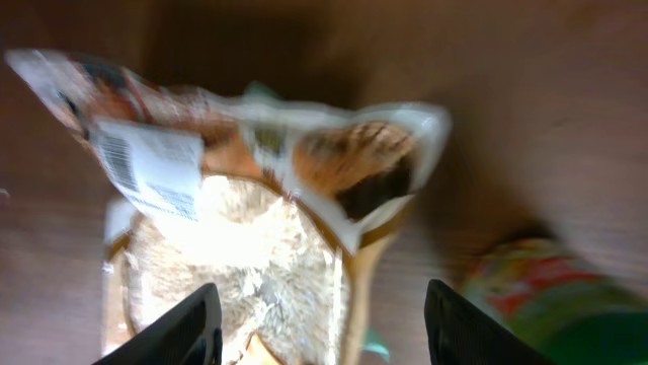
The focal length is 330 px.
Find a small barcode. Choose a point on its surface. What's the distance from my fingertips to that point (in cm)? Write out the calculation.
Where the fingertips would meet: pixel (322, 299), depth ~ 9.5 cm
Small barcode: pixel (113, 145), depth ~ 12.8 cm
Forward = object depth - fingertip depth = 12.8 - 9.5 = 3.3 cm
Right of the fingertips ~ -8.2 cm
Down from the fingertips ~ -4.9 cm
Distance = sqrt(forward**2 + right**2 + down**2) = sqrt(3.3**2 + (-8.2)**2 + (-4.9)**2) = 10.1 cm
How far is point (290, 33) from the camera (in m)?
0.152
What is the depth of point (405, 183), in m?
0.132
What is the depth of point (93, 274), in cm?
19.3
